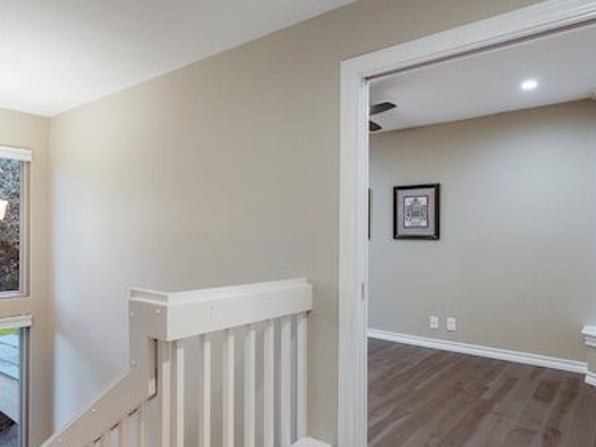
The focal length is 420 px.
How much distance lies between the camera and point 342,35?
89.4 inches

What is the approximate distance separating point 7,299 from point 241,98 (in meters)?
3.13

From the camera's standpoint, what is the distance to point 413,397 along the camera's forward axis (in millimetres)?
3260

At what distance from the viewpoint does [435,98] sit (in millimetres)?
4053

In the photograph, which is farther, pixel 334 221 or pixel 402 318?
pixel 402 318

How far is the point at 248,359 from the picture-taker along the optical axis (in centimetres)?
188

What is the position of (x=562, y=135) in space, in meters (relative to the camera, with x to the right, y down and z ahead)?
(2.36, -0.80, 4.32)

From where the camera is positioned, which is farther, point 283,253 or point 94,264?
point 94,264

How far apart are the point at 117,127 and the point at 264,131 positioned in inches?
64.6

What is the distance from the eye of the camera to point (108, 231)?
351 centimetres

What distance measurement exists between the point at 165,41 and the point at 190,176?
0.88 meters

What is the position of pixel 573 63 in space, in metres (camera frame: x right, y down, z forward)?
(1.93, -1.14, 3.42)

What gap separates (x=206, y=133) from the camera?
2829mm

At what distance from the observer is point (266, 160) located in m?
2.53

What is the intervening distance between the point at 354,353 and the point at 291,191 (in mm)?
921

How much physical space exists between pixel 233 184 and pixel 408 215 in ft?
9.56

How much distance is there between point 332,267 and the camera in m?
2.21

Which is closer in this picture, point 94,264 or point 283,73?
point 283,73

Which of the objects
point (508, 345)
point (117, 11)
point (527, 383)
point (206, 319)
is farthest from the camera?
point (508, 345)

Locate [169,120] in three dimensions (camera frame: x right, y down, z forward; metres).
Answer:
(-0.97, -0.77, 3.07)

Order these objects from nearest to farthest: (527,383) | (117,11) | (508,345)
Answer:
1. (117,11)
2. (527,383)
3. (508,345)

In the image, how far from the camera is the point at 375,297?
206 inches

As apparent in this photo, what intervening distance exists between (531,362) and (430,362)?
36.3 inches
